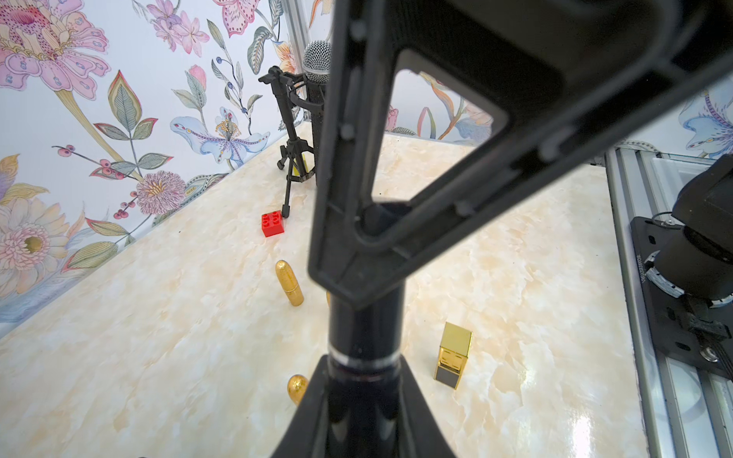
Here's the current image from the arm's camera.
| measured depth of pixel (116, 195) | 454 millimetres |
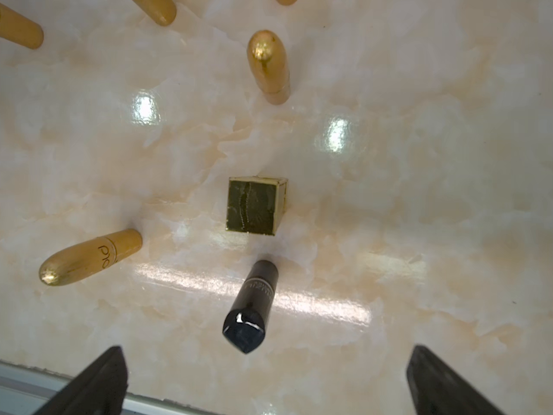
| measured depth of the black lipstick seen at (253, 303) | 146 millimetres |
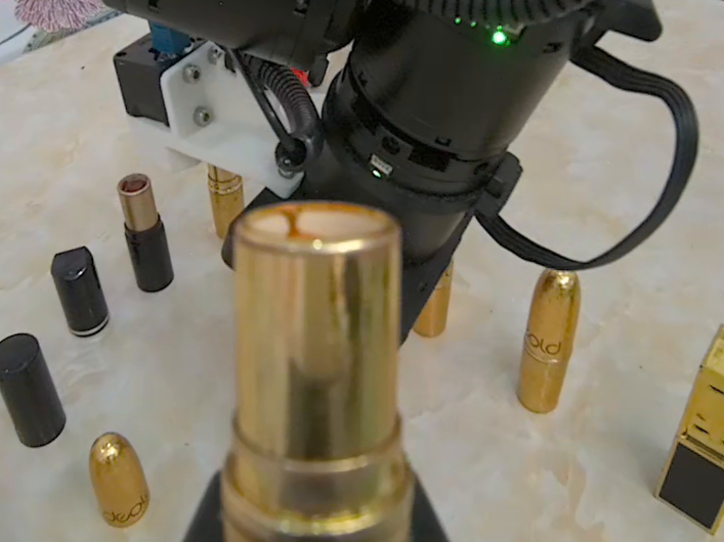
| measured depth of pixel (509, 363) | 348 millimetres |
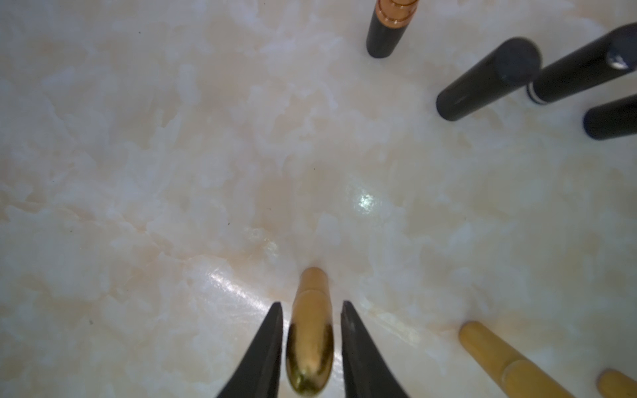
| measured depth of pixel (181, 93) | 143 millimetres |
